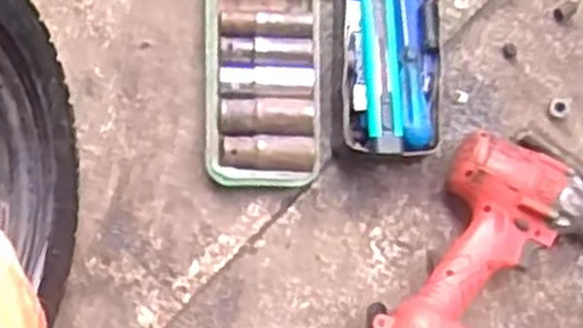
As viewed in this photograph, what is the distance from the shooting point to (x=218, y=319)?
2.392 ft

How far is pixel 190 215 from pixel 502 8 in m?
0.338

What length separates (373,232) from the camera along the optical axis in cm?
76.2

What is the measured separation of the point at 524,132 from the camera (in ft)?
2.589

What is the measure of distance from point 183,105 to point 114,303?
17.9cm

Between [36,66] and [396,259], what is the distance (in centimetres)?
34.0

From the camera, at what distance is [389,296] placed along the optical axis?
0.752m

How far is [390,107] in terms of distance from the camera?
72.2cm

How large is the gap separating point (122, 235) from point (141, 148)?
3.00 inches

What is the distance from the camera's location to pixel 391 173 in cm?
77.8

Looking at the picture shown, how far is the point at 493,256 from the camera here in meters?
0.732

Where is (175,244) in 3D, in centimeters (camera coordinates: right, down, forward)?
(-9.8, 6.8, 73.4)

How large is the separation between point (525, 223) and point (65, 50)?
0.414 meters

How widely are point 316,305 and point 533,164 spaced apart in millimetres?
211

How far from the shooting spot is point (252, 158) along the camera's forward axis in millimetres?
727

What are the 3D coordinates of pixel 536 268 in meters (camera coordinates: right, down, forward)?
(0.215, 0.092, 0.780)

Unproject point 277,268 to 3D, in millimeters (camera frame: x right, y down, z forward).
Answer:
(-12, 89, 743)

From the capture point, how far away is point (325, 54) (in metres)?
0.796
